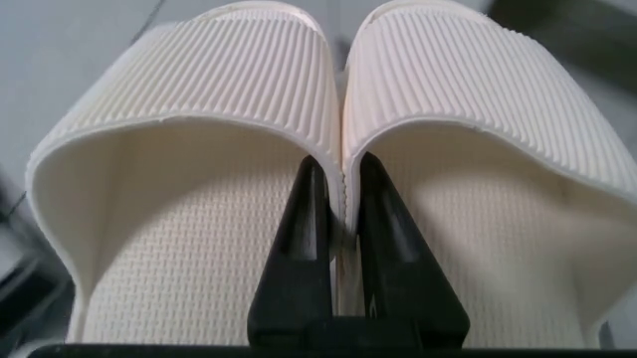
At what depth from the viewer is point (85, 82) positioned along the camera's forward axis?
2.844 feet

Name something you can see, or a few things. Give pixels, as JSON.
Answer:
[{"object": "white slippers", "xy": [199, 129]}]
